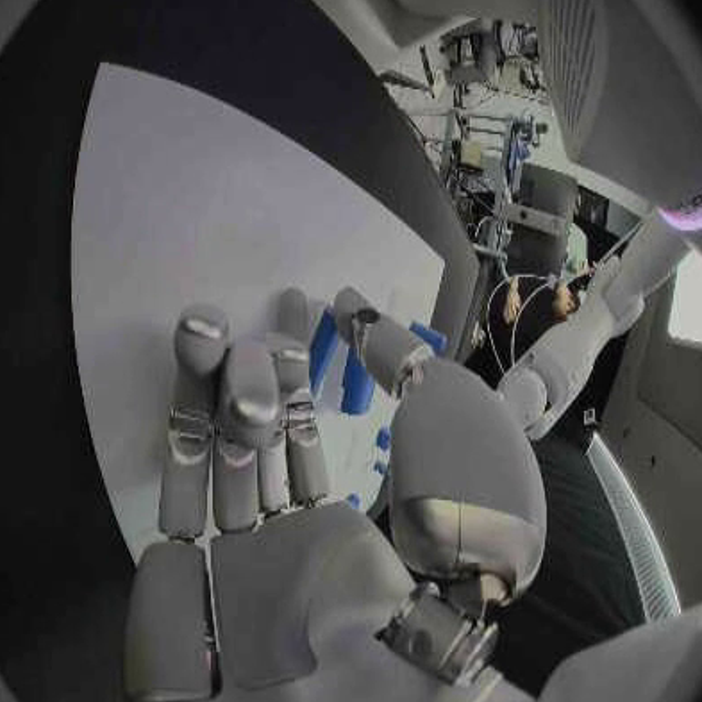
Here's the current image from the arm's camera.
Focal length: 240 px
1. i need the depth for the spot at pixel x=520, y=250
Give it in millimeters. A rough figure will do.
Estimated at 1024mm.
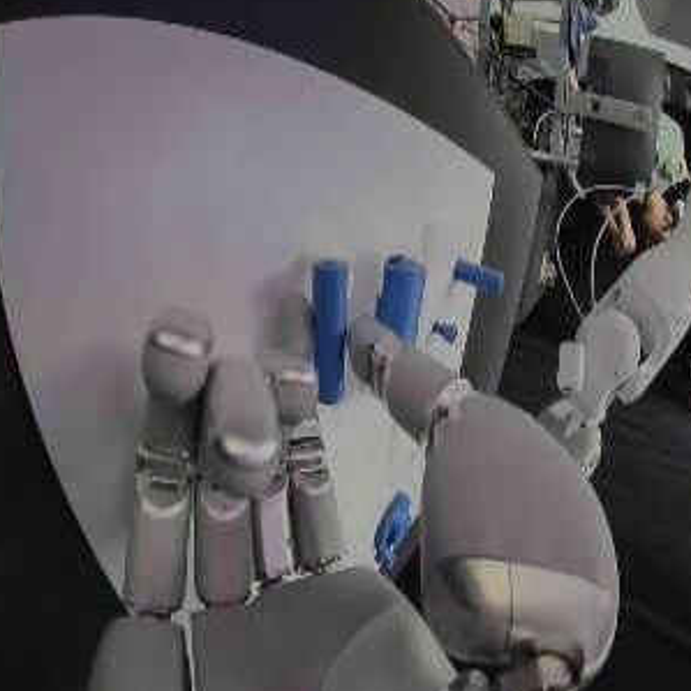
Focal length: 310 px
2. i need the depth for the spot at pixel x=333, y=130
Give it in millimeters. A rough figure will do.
Estimated at 132mm.
